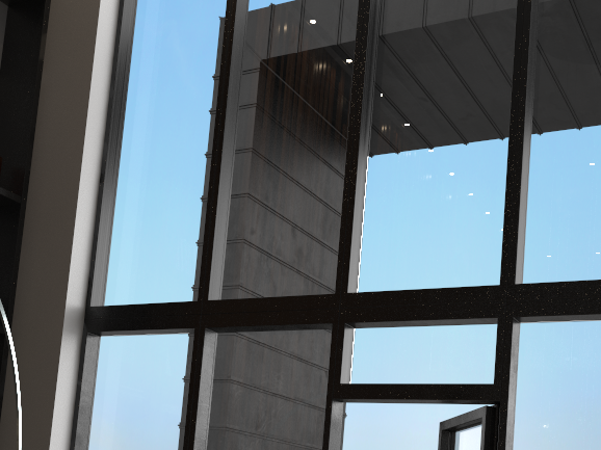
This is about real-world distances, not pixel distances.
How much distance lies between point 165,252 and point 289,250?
84cm

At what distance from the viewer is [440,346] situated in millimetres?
4414

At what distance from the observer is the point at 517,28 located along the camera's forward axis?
4648 millimetres

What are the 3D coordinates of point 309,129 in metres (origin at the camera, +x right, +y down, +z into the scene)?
(0.05, -0.51, 5.20)

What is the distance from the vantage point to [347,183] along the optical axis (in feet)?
15.9

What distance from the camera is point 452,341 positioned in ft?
14.4

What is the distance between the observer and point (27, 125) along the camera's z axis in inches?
231

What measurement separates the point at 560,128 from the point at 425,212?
738mm

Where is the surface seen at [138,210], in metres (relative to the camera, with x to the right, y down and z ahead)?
(-0.98, -0.08, 5.63)

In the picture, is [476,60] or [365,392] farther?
[476,60]

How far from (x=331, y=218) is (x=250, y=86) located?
40.6 inches

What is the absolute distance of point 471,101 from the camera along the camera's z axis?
4763mm

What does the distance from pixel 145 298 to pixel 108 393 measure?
1.98 feet

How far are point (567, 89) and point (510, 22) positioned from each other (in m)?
0.50

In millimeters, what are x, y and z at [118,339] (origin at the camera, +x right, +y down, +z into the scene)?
(-1091, 674, 5412)

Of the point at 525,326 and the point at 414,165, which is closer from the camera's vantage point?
the point at 525,326

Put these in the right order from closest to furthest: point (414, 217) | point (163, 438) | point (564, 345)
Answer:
point (564, 345) < point (414, 217) < point (163, 438)

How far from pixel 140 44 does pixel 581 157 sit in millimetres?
2941

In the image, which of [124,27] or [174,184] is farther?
[124,27]

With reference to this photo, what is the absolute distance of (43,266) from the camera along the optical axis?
5.51 metres

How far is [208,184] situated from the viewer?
543cm

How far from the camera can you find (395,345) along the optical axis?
14.9 feet

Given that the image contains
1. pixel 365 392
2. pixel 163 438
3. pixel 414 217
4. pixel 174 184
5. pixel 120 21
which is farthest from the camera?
pixel 120 21
